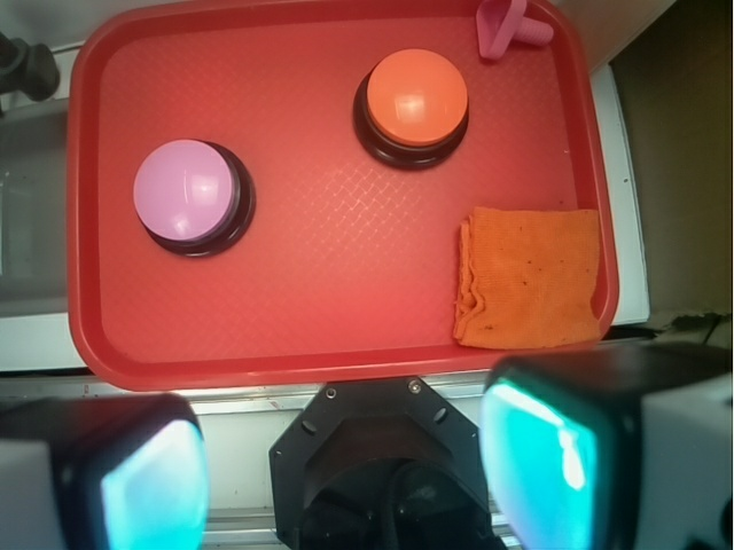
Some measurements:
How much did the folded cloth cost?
I can't tell from the photo what the cloth cost.

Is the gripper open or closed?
The gripper is open.

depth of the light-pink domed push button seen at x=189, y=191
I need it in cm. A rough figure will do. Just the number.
25

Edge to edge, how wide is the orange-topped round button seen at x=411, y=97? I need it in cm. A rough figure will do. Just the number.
7

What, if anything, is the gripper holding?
The gripper isn't holding anything.

